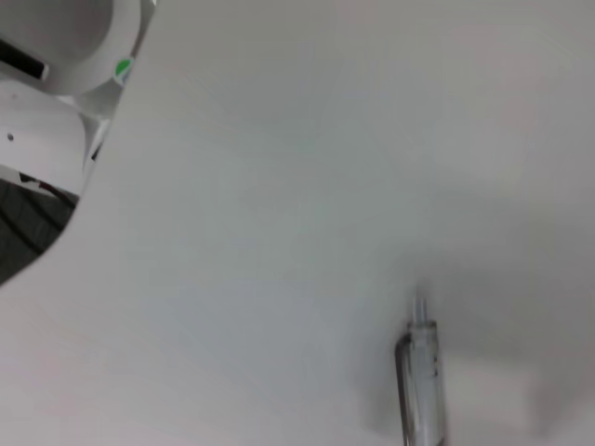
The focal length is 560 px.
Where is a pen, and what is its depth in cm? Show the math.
Location: (424, 381)
Edge pixels: (397, 375), (440, 371)
Size in the image = sqrt((440 - 397)^2 + (375 - 371)^2) = 43 px
True size: about 1.6 cm
Distance = focal length * true size / size in the image = 560 * 1.6 / 43 = 20.8 cm
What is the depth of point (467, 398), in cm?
21.4
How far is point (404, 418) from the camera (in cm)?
20.8
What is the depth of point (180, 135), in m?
0.224
